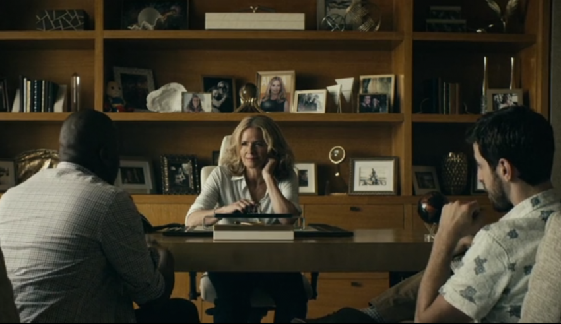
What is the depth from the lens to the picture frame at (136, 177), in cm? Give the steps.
Edges: (114, 184), (153, 184)
True span across the view ≈ 22.7 cm
Span in pixels = 153 - 114 = 39 px
Focal length ≈ 820 px
Depth = focal length × true span / span in pixels = 820 × 22.7 / 39 = 477.3 cm
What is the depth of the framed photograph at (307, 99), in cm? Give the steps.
Edges: (293, 101), (326, 101)
True span across the view ≈ 19.2 cm
Span in pixels = 326 - 293 = 33 px
Depth = focal length × true span / span in pixels = 820 × 19.2 / 33 = 477.1 cm
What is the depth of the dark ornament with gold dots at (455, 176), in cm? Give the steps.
Edges: (453, 152), (454, 195)
True span across the view ≈ 25.2 cm
Span in pixels = √((454 - 453)² + (195 - 152)²) = 43 px
Depth = focal length × true span / span in pixels = 820 × 25.2 / 43 = 480.6 cm
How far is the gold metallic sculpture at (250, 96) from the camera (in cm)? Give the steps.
Edges: (233, 111), (264, 111)
True span across the view ≈ 18.2 cm
Span in pixels = 264 - 233 = 31 px
Depth = focal length × true span / span in pixels = 820 × 18.2 / 31 = 481.4 cm
